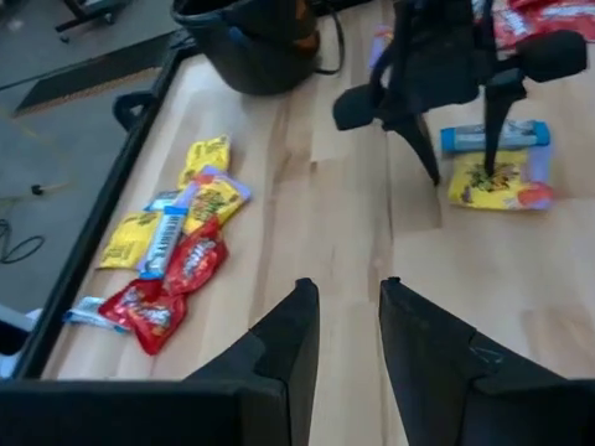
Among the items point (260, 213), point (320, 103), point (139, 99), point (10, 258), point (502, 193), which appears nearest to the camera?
point (502, 193)

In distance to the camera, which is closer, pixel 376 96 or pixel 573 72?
pixel 573 72

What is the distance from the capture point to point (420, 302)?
0.089 m

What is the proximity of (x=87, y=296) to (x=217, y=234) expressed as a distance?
169 mm

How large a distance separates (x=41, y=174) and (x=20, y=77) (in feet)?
5.818

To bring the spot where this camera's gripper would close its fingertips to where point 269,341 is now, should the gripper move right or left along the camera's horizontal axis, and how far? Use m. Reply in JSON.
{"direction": "left", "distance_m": 0.019}

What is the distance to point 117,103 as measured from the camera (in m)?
0.639

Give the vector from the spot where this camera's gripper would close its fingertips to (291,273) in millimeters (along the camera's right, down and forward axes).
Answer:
(-19, 26, 264)

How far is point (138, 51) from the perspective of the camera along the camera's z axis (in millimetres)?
3113

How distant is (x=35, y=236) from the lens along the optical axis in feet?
7.102

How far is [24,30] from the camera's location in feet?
14.559

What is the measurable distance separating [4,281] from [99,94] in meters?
1.496

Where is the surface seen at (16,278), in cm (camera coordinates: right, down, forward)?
(-138.2, 27.3, 201.5)

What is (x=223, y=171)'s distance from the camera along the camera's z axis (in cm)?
48.2

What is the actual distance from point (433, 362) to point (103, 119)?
298.6 centimetres

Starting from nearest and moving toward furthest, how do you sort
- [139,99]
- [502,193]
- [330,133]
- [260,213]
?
[502,193] → [260,213] → [330,133] → [139,99]

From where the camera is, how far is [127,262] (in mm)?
452

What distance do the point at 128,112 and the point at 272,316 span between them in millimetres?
653

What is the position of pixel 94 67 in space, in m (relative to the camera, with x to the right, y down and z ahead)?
(-1.604, -1.233, 3.239)

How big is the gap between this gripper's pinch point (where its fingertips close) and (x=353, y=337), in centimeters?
22.0

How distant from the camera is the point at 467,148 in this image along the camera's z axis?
1.235 ft

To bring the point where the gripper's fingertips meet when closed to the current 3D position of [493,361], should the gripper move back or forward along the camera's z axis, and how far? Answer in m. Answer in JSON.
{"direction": "back", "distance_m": 0.047}

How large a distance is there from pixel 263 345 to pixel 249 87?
51.5 cm

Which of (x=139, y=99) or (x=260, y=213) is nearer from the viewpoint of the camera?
(x=260, y=213)

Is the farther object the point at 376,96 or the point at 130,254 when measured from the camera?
the point at 130,254

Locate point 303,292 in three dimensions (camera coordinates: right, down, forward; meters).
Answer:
(0.001, 0.017, 0.098)

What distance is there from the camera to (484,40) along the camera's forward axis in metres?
0.277
